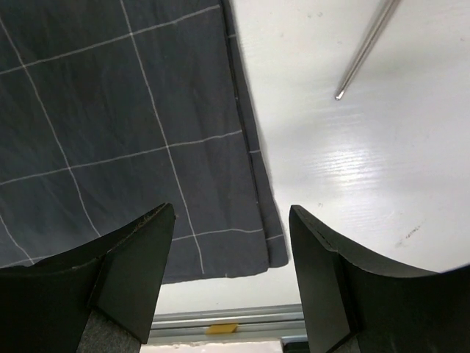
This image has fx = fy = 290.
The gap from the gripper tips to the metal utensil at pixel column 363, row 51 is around 153mm.
